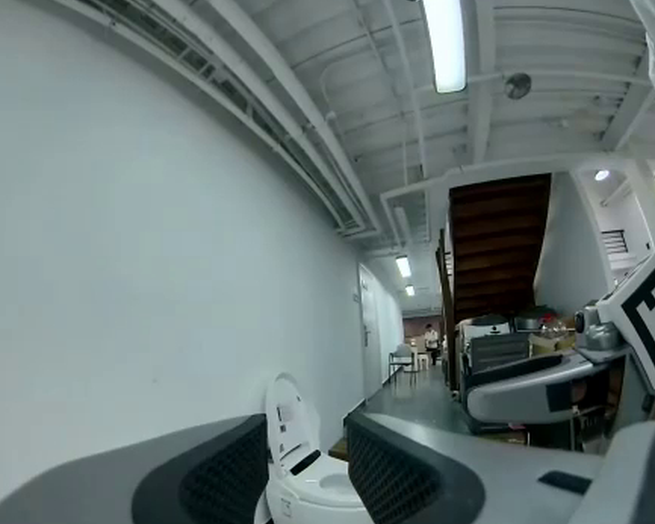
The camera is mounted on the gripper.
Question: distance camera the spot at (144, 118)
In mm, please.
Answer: It's 811 millimetres away.

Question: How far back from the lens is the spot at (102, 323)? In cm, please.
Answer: The spot at (102, 323) sits about 52 centimetres away.

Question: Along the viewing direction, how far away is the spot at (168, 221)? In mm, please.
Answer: Maybe 864 millimetres.

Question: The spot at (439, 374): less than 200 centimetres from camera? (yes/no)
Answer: no

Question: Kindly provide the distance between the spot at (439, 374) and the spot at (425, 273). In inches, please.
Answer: I'd say 82 inches.

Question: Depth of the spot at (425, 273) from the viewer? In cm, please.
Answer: The spot at (425, 273) sits about 450 centimetres away.

